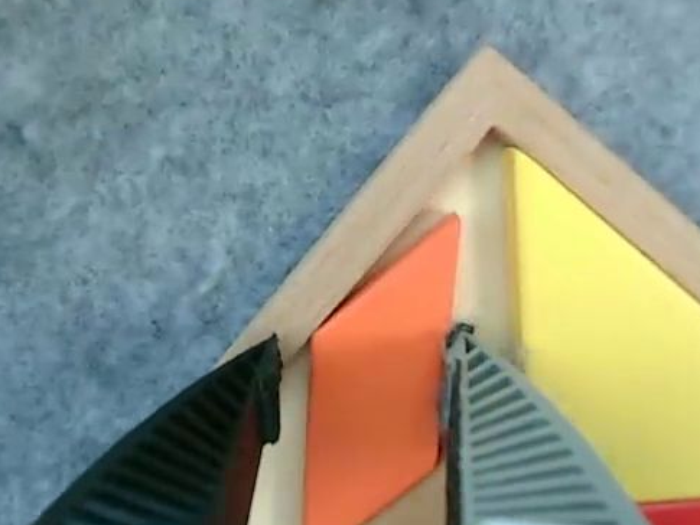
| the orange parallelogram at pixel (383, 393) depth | 121 millimeters |
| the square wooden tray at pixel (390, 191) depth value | 117 millimeters |
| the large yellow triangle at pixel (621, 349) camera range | 120 millimeters |
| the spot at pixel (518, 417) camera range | 96 millimeters |
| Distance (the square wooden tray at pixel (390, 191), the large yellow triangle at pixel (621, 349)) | 51 millimeters |
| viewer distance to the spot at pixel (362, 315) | 120 millimeters |
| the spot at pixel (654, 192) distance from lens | 116 millimeters |
